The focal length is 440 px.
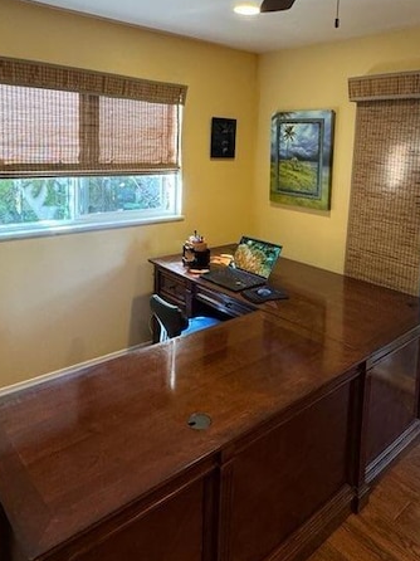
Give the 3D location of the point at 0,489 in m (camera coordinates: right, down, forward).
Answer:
(-0.50, 0.48, 1.27)

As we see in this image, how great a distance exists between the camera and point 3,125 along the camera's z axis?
2586 mm

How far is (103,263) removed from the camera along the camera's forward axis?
3.24 meters

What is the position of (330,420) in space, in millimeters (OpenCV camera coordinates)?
(499, 544, 1941)

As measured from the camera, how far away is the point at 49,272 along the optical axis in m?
3.03

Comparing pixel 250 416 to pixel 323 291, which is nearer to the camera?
pixel 250 416

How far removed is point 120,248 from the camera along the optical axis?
3278mm

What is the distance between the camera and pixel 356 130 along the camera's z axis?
2.86 meters

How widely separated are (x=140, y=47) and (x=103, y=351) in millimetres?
2179

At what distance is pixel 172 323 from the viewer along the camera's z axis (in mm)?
2515

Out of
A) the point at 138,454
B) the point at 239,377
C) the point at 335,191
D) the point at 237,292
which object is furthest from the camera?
the point at 335,191

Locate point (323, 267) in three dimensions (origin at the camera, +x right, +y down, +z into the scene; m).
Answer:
(0.87, -0.12, 3.36)

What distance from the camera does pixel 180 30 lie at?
2883 mm

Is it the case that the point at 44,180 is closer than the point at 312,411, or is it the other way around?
the point at 312,411

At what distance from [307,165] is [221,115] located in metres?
0.83

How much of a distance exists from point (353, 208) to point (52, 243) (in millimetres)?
2033

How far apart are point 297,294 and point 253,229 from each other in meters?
1.38

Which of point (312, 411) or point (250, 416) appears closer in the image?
point (250, 416)

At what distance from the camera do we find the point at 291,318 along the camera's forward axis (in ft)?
7.59

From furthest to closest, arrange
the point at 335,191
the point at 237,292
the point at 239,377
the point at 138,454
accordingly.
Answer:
the point at 335,191, the point at 237,292, the point at 239,377, the point at 138,454

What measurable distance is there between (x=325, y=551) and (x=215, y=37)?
120 inches

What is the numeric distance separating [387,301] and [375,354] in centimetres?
66

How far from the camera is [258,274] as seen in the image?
2866 mm
